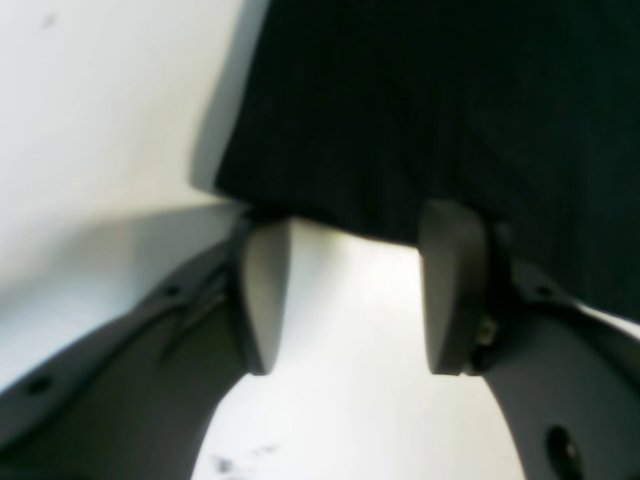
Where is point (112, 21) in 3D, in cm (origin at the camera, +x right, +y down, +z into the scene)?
(-5.1, -5.4, 10.7)

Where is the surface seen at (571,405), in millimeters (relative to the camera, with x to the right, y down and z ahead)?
(43, 28, 64)

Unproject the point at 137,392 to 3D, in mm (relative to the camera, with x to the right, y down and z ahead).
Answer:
(-29, 25, 68)

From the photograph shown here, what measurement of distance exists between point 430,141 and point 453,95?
23 millimetres

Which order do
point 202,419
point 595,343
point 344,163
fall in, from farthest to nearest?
point 344,163, point 202,419, point 595,343

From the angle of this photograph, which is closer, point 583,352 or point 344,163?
point 583,352

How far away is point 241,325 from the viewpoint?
0.09 m

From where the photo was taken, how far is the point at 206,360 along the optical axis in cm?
8.6

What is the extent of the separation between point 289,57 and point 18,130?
70mm

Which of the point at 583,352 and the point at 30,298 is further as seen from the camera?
the point at 30,298

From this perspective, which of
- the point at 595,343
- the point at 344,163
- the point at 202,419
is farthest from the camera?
the point at 344,163

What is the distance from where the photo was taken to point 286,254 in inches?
4.50

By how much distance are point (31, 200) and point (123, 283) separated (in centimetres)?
2.6

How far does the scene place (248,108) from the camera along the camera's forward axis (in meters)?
0.12

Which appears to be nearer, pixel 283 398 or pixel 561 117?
pixel 283 398

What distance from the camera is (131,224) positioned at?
0.11 metres

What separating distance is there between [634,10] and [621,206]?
0.11 m

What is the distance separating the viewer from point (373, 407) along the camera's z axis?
5.10 inches

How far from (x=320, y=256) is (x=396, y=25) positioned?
8.5 centimetres

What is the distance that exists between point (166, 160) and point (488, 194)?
11.5 centimetres

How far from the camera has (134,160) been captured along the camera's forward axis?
0.352 ft

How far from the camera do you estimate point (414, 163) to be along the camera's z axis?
0.14 m

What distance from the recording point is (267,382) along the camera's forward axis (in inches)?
4.60
